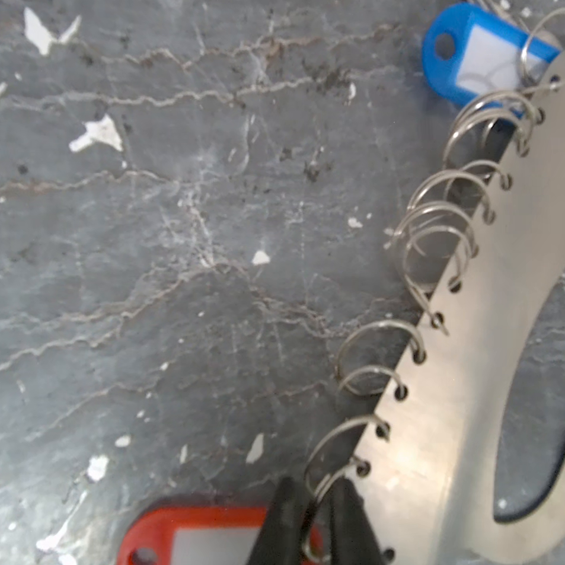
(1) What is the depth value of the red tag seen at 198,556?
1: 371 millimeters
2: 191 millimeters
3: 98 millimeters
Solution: 3
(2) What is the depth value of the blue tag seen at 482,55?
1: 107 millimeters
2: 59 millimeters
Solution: 1
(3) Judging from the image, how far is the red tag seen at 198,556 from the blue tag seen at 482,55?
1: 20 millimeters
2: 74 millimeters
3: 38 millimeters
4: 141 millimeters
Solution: 4
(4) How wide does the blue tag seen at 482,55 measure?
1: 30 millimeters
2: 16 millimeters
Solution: 1
